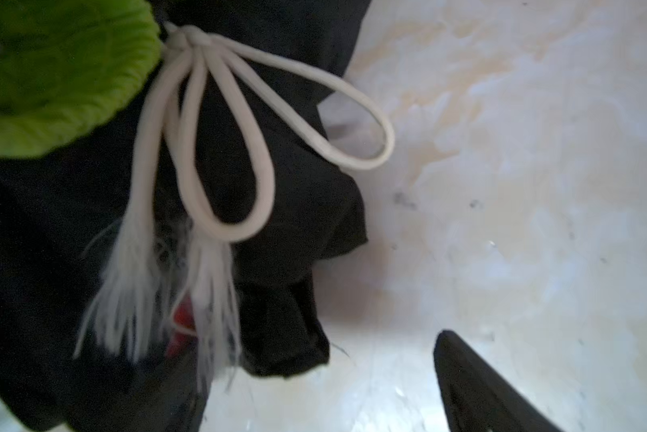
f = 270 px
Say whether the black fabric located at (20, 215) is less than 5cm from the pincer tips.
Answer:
No
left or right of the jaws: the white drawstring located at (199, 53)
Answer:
left
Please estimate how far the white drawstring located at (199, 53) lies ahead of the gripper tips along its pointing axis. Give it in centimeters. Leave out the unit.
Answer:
3.1
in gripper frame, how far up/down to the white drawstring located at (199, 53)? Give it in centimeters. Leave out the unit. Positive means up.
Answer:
8.6
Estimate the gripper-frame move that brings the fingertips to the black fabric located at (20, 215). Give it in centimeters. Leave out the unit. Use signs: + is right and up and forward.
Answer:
(-9.1, 4.5, 1.1)
